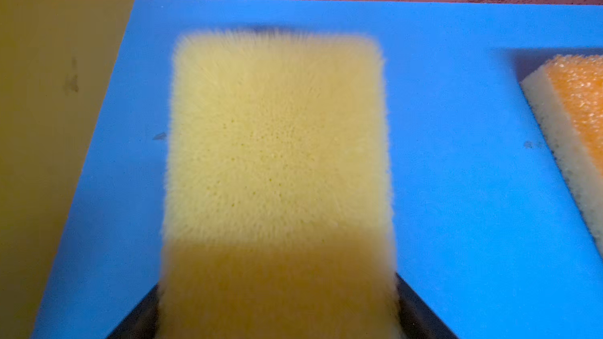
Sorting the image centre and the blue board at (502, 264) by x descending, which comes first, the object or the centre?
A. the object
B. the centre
A
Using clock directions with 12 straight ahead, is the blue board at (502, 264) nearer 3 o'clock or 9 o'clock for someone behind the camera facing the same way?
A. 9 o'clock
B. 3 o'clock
B
